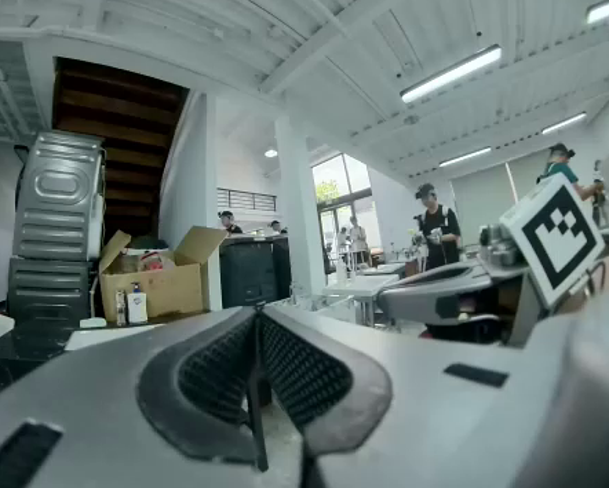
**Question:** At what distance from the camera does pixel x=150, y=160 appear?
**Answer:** 5.8 feet

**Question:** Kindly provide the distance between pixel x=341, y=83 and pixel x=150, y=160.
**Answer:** 7.8 feet

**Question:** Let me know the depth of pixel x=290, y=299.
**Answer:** 5.3 feet

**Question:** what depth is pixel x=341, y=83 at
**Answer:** 6.4 feet

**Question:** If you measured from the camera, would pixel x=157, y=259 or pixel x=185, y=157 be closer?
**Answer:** Pixel x=157, y=259

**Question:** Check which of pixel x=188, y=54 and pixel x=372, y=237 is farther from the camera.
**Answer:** Pixel x=372, y=237

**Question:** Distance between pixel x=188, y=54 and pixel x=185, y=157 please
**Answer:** 3.4 feet

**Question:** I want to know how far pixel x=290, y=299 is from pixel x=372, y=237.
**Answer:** 17.8 feet

